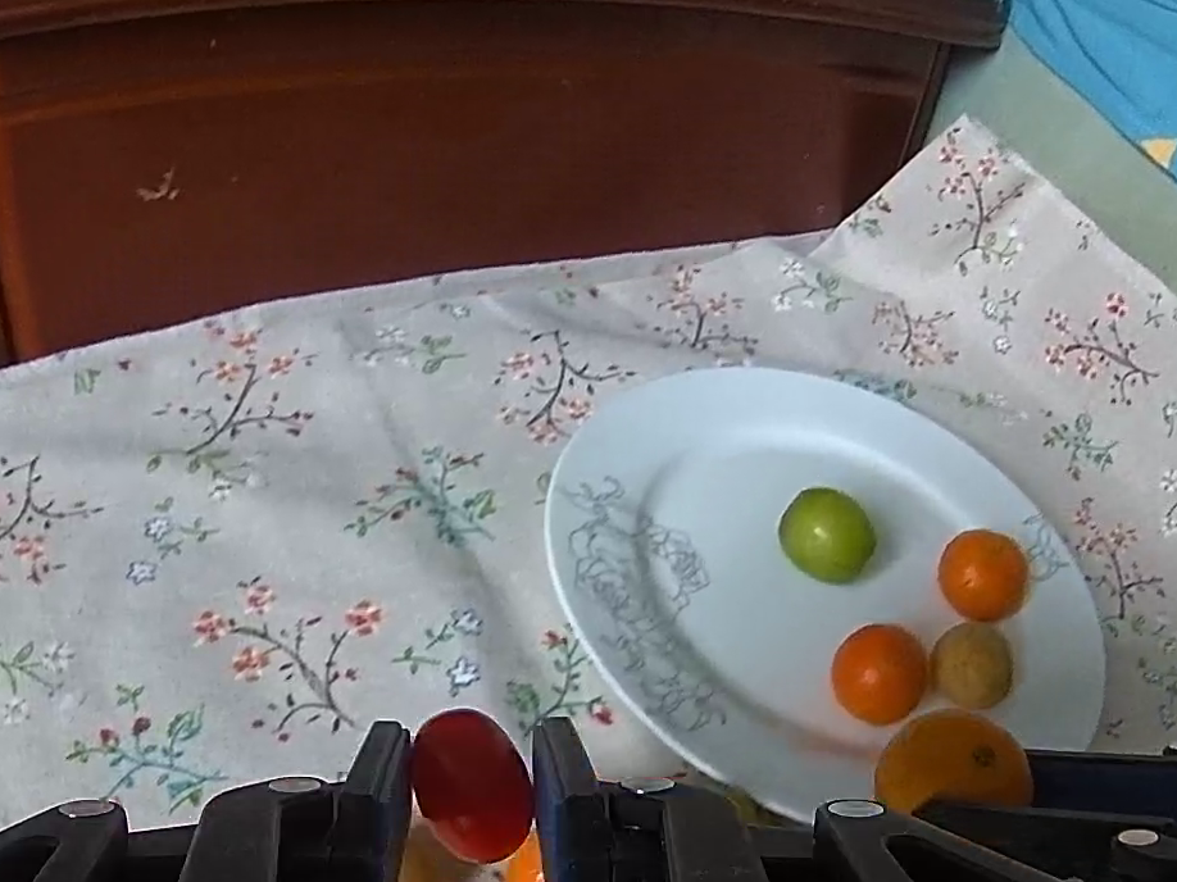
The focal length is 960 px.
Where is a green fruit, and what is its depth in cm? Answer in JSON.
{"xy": [823, 533], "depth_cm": 29.2}
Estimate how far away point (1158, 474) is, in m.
0.355
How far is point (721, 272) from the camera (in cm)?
43.4
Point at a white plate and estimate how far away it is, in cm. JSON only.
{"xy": [681, 591], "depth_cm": 29.5}
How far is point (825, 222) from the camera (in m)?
0.457
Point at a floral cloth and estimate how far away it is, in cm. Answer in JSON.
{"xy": [154, 574], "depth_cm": 28.2}
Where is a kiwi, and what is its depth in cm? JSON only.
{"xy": [973, 660], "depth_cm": 26.0}
